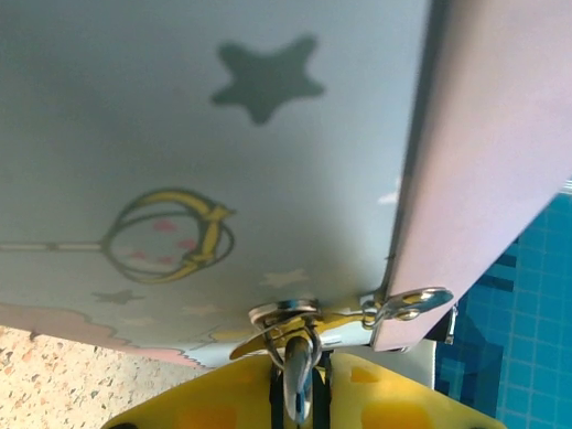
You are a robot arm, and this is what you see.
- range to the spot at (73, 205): 4.3 centimetres
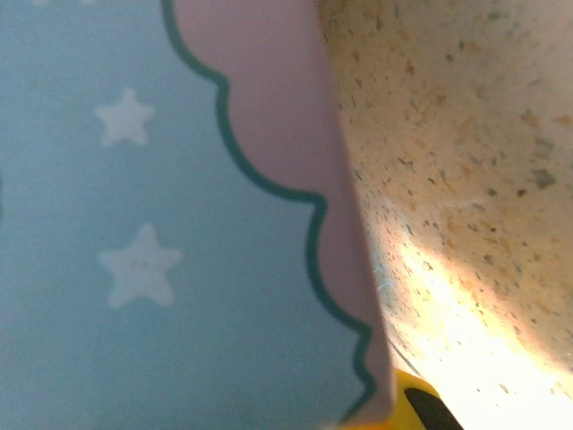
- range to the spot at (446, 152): 6.3 centimetres
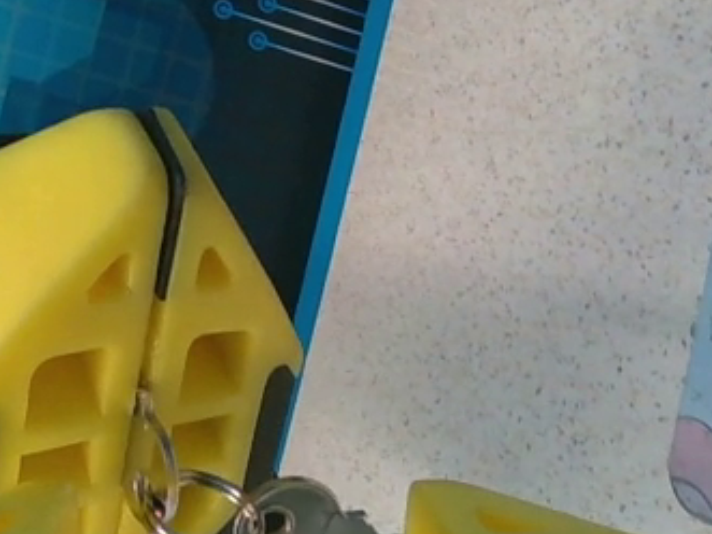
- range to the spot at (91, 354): 9.7 centimetres
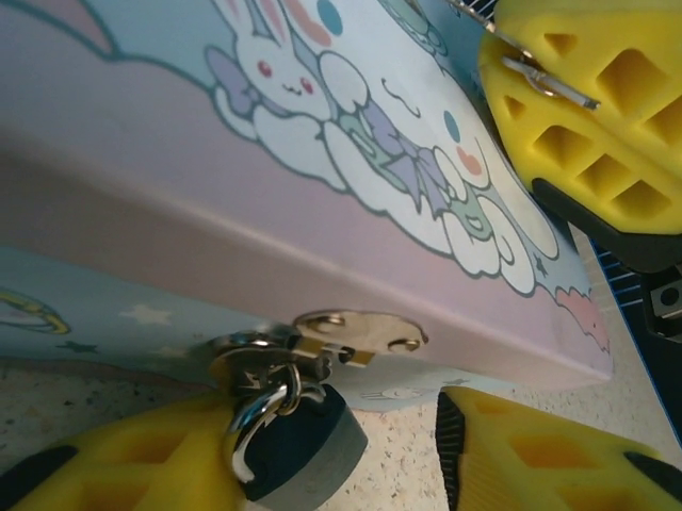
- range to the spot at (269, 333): 7.3 centimetres
